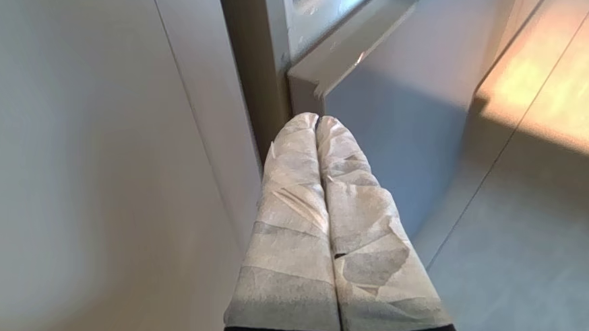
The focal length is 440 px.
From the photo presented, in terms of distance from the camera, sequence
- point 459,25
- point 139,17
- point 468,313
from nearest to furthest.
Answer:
point 139,17 → point 459,25 → point 468,313

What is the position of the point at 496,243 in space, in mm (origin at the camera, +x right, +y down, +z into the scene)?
(544, 210, 1212)

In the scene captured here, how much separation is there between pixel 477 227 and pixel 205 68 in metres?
1.057

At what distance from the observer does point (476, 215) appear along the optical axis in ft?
4.163

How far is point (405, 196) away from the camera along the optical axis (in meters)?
0.930

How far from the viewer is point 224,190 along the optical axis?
533mm

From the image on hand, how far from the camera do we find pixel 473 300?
1115 mm

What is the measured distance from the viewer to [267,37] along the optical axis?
1.469ft

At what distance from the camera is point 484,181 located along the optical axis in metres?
1.341

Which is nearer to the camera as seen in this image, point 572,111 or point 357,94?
point 357,94

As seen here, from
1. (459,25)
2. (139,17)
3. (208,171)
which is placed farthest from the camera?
(459,25)

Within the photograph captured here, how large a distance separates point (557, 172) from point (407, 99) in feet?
2.996

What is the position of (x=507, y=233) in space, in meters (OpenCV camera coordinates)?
(0.582, 0.187, 1.228)

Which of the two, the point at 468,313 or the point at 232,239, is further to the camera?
the point at 468,313

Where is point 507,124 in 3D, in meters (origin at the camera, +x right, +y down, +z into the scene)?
(0.704, -0.136, 1.477)

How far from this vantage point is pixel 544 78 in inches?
62.86

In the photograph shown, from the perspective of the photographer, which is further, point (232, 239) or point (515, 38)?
point (515, 38)

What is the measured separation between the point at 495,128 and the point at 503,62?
35.2cm

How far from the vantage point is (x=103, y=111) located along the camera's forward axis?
13.57 inches

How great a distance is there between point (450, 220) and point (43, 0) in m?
1.186

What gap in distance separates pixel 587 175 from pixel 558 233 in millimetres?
246

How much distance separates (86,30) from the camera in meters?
0.306

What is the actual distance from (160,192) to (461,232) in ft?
3.320
